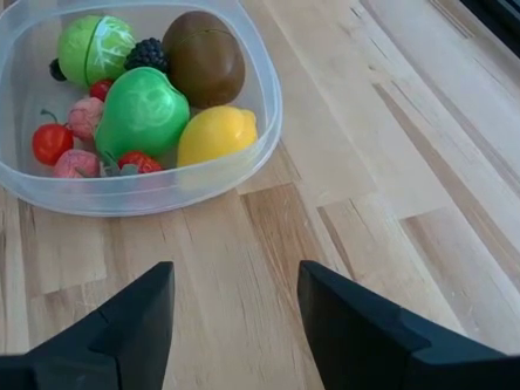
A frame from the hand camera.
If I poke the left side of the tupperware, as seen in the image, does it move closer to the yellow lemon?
Yes

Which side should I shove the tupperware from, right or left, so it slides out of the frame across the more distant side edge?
Left

